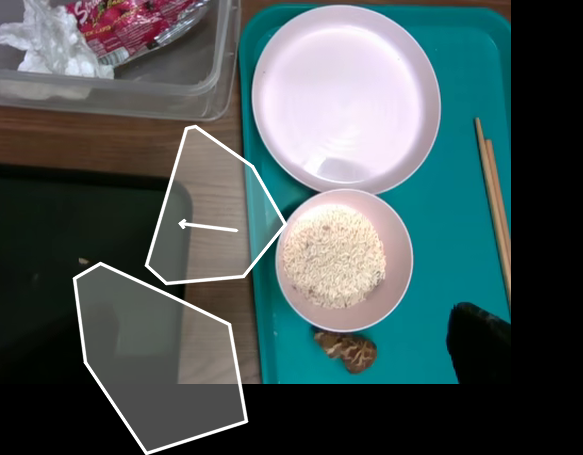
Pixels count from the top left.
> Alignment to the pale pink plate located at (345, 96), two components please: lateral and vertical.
Right by 0.062 m / up by 0.006 m
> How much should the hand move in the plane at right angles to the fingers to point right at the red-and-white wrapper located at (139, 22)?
Left by 0.120 m / up by 0.074 m
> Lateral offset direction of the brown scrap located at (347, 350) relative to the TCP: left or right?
Right
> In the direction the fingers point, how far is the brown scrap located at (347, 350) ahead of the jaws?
Approx. 0.142 m
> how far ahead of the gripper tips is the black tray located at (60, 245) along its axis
Approx. 0.180 m
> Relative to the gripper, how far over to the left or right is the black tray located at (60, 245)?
Left by 0.197 m
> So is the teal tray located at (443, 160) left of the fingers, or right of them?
Right
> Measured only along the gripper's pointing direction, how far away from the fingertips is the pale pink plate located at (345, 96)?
Approx. 0.285 m
